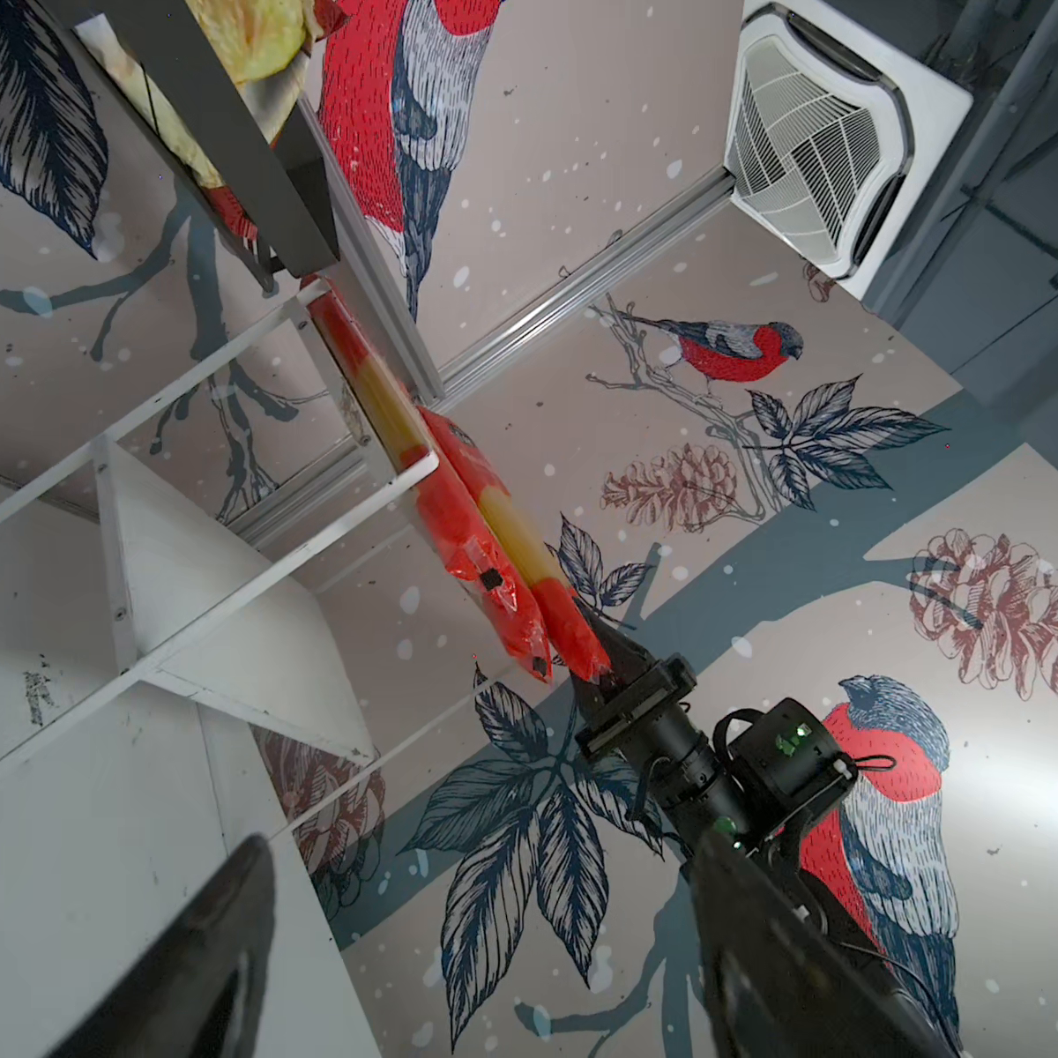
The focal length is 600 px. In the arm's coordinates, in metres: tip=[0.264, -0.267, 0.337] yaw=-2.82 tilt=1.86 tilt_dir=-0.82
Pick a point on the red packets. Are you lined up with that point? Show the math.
Red packets: pixel (463, 512)
Going straight down, the gripper lands: left of the image
Error right in the image: about -0.055 m (measured in the arm's xy plane; from this camera angle, the point appears right of the landing spot)
Error up in the image: about 0.233 m
Image right, in the arm's axes = (cos(yaw), sin(yaw)) = (cos(-2.82), sin(-2.82)) = (-0.949, -0.316)
Image up, in the arm's axes = (-sin(yaw), cos(yaw)) = (0.316, -0.949)
Move = error right * image right + error up * image up = -0.055 * (-0.949, -0.316) + 0.233 * (0.316, -0.949) = (0.126, -0.204) m
New position = tip + move = (0.264, -0.267) + (0.126, -0.204) = (0.390, -0.471) m
Length of the move = sqrt(0.126^2 + (-0.204)^2) = 0.240 m
Lined up (within 0.02 m)? 0.240 >= 0.02, so no
